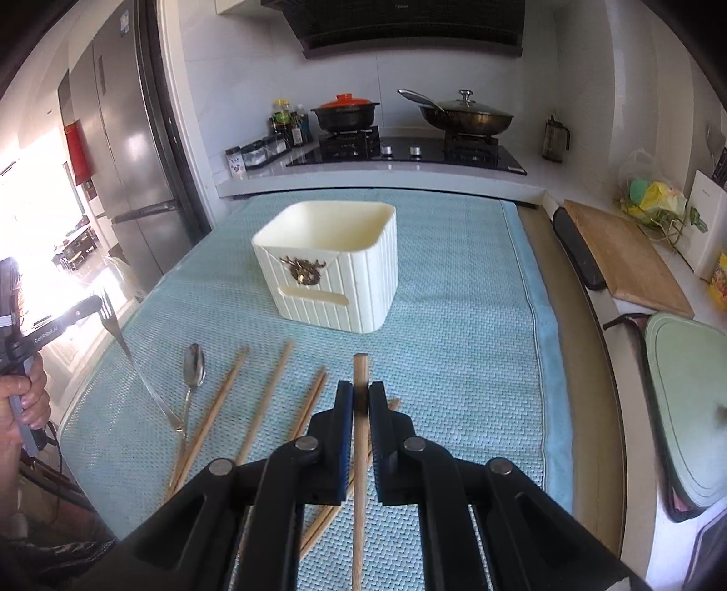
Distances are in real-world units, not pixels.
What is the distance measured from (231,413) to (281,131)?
1169 millimetres

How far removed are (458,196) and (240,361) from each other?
1.999 feet

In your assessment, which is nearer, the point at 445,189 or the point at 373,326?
the point at 373,326

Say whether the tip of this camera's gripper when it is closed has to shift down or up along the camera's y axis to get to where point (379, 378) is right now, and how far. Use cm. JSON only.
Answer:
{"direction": "down", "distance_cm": 3.5}

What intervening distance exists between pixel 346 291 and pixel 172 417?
0.280 m

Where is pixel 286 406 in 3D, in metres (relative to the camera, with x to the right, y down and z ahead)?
(-0.081, 0.104, 0.296)

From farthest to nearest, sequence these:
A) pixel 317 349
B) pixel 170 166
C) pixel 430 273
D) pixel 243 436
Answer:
pixel 170 166
pixel 430 273
pixel 317 349
pixel 243 436

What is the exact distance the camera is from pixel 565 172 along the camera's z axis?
666 mm

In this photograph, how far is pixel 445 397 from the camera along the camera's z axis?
283 millimetres

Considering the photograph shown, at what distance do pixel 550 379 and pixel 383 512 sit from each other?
24.0cm

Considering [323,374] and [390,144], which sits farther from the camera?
[390,144]

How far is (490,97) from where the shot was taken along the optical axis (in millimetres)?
783

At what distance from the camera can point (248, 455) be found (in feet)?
0.835

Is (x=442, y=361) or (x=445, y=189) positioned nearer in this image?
(x=442, y=361)

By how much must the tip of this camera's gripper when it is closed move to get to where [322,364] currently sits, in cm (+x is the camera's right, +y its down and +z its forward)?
(-4.4, 2.3, 20.0)

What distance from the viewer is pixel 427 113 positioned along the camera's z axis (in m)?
0.686

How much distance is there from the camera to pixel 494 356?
31.2 cm

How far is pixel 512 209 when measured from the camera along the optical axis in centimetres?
56.5

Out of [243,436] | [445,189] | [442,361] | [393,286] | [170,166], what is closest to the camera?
[243,436]

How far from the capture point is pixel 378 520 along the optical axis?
0.200 m

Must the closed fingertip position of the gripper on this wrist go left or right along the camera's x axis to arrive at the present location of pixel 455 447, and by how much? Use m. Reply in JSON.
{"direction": "right", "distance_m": 0.094}

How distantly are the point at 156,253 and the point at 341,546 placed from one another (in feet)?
4.770

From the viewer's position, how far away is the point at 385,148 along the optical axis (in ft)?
2.389

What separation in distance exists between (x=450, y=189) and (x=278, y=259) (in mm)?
523

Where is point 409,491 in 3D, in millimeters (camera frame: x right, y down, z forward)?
(13, 45, 60)

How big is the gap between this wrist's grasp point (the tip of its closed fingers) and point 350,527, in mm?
170

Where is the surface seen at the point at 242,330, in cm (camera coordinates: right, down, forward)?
(-17.1, 2.3, 38.8)
